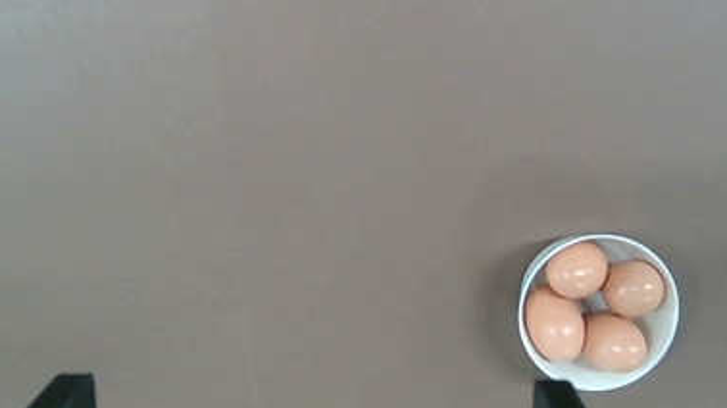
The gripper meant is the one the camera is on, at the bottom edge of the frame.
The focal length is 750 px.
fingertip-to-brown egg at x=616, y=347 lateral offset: Right 0.192 meters.
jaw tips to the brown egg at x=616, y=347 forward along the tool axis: 0.355 meters.
